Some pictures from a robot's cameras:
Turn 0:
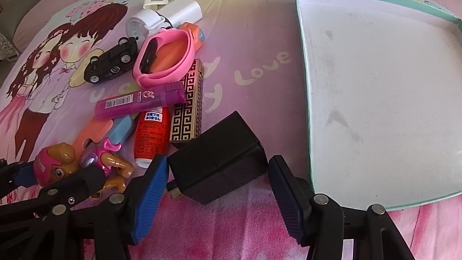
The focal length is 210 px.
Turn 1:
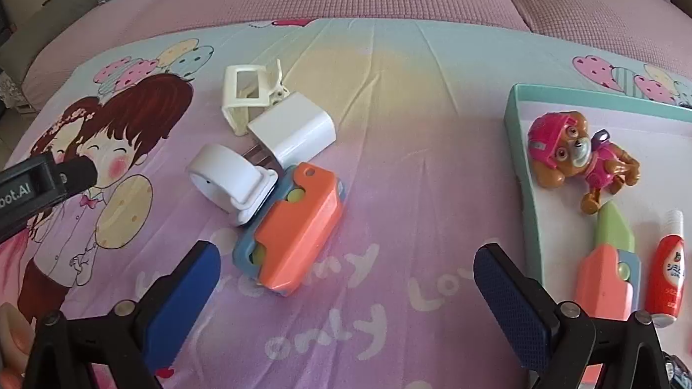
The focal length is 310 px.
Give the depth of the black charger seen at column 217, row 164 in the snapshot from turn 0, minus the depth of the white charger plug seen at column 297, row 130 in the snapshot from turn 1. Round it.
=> -8 centimetres
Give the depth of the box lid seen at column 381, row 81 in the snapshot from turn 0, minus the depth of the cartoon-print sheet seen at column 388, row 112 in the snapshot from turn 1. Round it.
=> -7 centimetres
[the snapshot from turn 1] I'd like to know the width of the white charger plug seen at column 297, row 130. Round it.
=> 4 centimetres
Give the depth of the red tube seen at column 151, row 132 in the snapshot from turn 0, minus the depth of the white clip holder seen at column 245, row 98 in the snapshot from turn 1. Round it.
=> -5 centimetres
